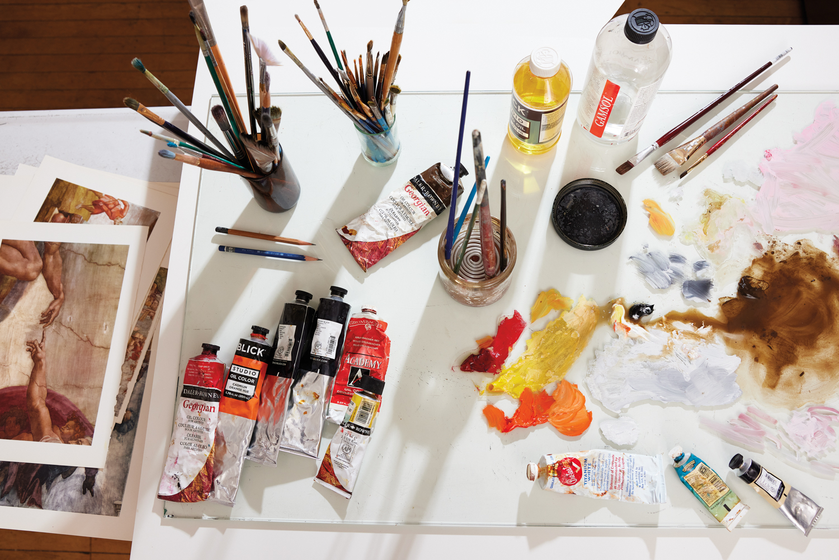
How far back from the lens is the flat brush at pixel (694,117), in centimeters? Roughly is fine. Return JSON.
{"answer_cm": 59}
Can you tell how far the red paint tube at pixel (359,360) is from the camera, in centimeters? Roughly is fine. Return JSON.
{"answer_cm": 54}
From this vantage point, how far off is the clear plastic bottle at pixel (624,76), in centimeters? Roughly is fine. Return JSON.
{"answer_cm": 52}
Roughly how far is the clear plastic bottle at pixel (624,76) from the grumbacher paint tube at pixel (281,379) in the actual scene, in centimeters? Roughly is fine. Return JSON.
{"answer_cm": 43}
